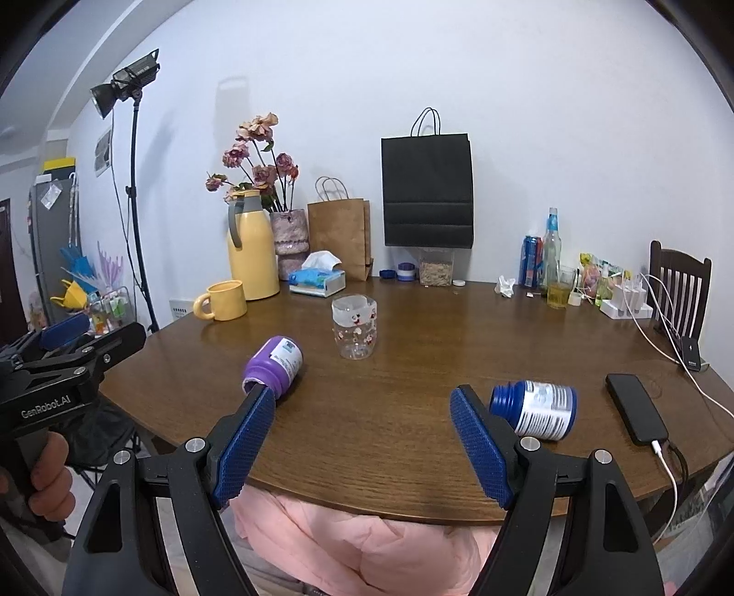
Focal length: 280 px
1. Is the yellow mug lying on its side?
No, it's upright.
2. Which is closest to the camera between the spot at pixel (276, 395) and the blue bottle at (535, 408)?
the blue bottle at (535, 408)
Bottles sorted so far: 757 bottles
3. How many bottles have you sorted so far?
I have sorted 757 bottles so far.
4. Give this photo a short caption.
Gripper facing a cluttered wooden table
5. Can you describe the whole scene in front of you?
A brown wooden table stands against a white wall, with a purple bottle and a blue bottle lying on their sides near the front. Behind them are a yellow mug, a clear cup, a yellow jug, a vase of flowers, paper bags and assorted small items. A gripper with blue pads reaches in from the bottom, and some pink fabric hangs below the table edge.
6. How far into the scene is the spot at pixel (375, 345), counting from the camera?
498 mm
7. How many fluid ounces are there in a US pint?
There are 16 US fluid ounces in a US pint.
